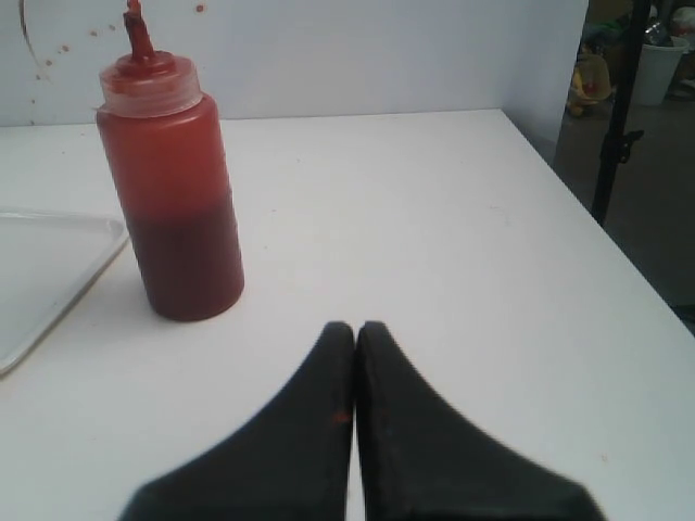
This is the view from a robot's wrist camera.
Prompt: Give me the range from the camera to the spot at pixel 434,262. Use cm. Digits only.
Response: 43

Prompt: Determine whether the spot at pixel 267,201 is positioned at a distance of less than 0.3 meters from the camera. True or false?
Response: False

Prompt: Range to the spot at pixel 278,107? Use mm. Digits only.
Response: 689

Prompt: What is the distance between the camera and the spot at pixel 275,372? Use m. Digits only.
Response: 0.34

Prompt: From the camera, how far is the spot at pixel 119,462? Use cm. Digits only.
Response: 29

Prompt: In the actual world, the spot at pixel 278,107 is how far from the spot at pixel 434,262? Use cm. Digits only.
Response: 36

